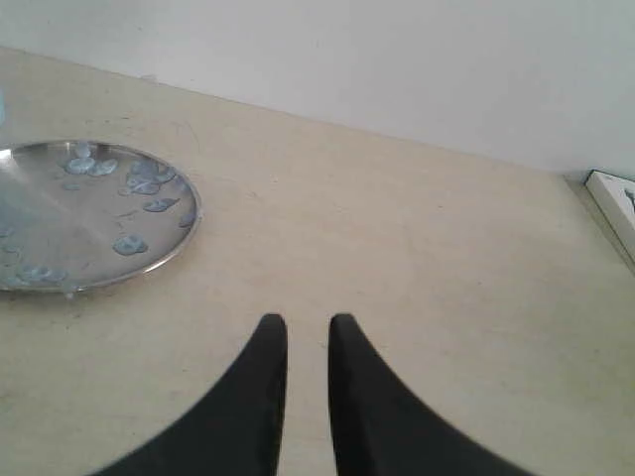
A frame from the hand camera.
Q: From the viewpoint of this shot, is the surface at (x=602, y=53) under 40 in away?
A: yes
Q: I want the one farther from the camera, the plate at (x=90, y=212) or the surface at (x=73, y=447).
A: the plate at (x=90, y=212)
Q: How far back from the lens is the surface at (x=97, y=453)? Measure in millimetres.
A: 255 mm
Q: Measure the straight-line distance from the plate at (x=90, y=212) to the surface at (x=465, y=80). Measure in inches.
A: 18.4 in
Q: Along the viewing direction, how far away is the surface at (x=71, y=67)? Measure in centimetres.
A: 63.0 cm
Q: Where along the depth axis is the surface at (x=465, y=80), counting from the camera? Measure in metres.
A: 0.625 m
